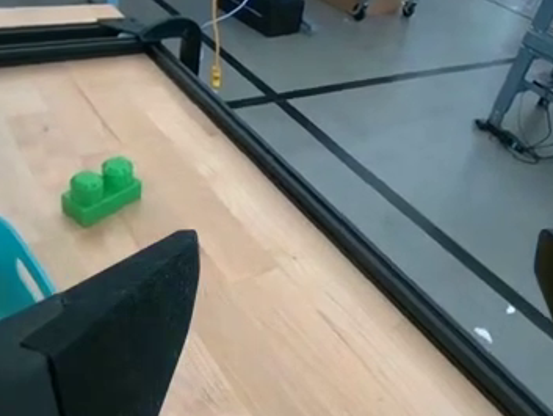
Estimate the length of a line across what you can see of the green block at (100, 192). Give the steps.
Actual span ≈ 4.2 cm
Edge pixels: (90, 172), (111, 214)
Apparent span = √((111 - 90)² + (214 - 172)²) = 47 px
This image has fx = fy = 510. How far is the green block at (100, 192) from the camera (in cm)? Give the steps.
Depth = focal length · actual span / apparent span = 510 · 4.2 / 47 = 45.6 cm
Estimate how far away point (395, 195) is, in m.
2.05
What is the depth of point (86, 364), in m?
0.07
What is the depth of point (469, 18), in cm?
449.9
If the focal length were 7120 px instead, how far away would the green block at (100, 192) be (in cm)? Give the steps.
Depth = focal length · actual span / apparent span = 7120 · 4.2 / 47 = 636.3 cm
